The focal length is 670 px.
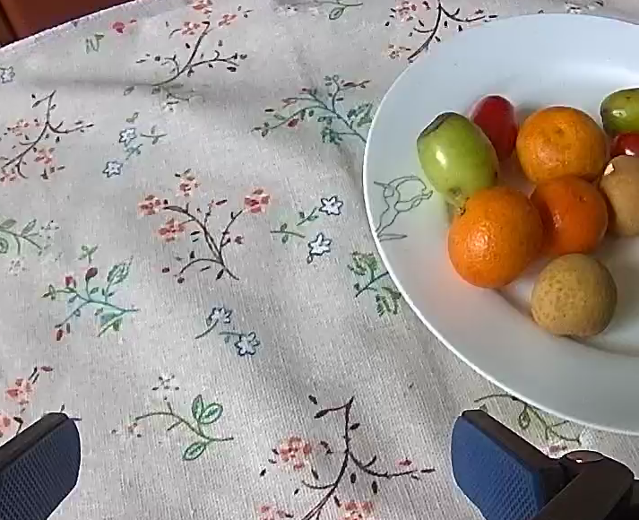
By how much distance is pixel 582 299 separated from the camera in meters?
0.201

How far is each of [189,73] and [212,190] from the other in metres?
0.078

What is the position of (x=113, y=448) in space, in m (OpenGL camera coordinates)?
(-0.070, -0.065, -0.215)

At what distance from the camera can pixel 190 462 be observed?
0.691ft

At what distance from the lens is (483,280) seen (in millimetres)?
215

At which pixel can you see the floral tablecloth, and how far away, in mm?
(177, 216), 268 mm

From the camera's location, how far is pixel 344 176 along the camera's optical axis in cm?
26.5

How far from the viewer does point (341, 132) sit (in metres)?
0.281

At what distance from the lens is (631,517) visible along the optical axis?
8.7cm

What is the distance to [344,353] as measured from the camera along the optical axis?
0.226 meters

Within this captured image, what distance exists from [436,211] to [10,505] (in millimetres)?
182

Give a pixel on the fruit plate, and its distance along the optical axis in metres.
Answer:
(563, 386), 0.199 metres

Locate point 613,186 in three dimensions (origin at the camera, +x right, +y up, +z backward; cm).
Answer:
(10.7, 2.6, -22.5)

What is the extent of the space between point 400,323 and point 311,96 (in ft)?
0.382

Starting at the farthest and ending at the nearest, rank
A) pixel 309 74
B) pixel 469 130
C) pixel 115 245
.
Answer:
pixel 309 74 > pixel 115 245 > pixel 469 130

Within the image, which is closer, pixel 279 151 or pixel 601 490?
pixel 601 490

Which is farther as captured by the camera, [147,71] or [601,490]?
[147,71]

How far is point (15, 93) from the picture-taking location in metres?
0.320

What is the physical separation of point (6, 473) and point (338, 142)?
0.206 meters
